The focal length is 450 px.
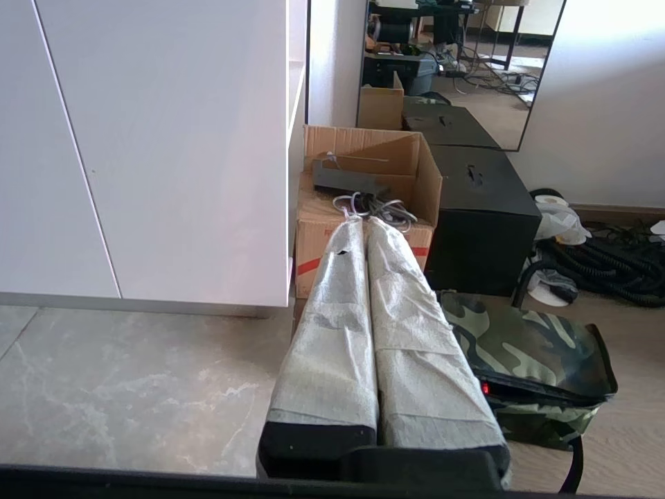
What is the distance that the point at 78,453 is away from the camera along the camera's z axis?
76.4 cm

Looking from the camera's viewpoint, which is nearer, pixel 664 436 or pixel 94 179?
pixel 94 179

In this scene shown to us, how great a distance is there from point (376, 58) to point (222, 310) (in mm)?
777

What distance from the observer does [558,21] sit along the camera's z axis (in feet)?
3.788

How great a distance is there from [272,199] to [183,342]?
1.383ft

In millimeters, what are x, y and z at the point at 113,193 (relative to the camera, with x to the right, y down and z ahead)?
(-390, -99, 787)

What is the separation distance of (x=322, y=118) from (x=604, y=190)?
3.074 feet

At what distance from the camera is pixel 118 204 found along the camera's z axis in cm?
80.1

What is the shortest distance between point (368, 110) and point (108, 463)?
1061 millimetres

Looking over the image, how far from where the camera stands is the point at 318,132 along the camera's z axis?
1.130m

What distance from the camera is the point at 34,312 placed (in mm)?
1022

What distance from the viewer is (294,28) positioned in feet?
3.617

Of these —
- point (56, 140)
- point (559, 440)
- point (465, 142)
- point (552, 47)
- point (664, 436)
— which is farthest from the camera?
point (465, 142)

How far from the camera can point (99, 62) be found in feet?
2.149

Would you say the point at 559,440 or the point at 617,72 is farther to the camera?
the point at 617,72

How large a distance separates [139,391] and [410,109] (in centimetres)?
116.5

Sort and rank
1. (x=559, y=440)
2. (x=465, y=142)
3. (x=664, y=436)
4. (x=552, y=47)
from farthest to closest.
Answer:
(x=465, y=142) > (x=552, y=47) > (x=664, y=436) > (x=559, y=440)

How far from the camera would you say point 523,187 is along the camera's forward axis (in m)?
1.149

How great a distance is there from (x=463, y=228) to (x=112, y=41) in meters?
0.795

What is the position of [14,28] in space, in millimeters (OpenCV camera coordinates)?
(-458, -318, 633)

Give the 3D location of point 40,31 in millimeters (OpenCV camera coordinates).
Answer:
(-420, -313, 634)

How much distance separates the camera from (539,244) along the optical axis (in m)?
1.283

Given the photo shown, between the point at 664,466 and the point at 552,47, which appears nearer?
the point at 664,466
